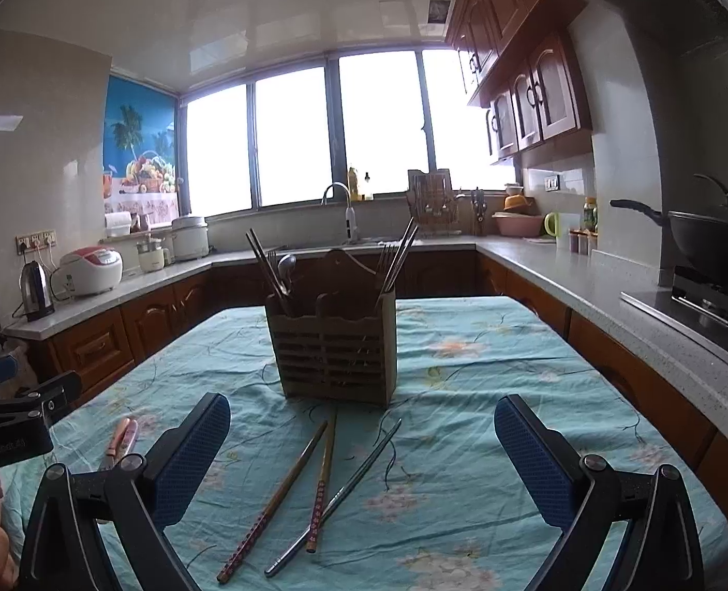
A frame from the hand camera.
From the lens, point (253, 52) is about 1.72 meters away.
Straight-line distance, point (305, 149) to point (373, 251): 1.16 meters.
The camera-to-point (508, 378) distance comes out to 0.39 meters.
